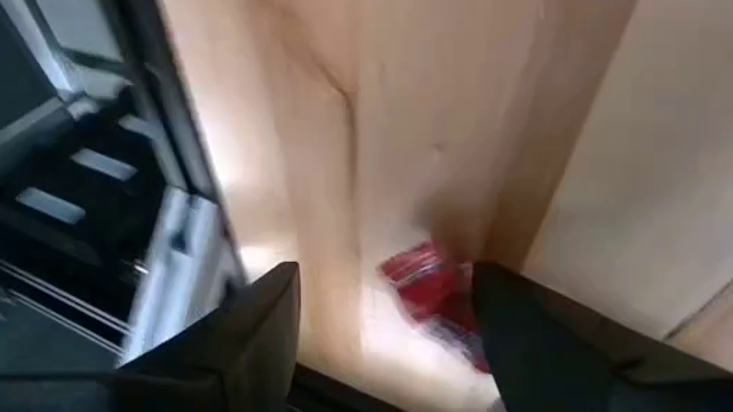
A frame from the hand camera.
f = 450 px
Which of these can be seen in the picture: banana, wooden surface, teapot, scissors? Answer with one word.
Wooden
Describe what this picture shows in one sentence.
A blurry close-up shows two dark gripper fingers over a light wooden surface, with a shiny red item near the right finger and a black and silver structure on the left.
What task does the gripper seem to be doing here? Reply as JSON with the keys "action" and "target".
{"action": "reaching to grasp", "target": "red item"}
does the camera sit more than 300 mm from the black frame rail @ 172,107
no
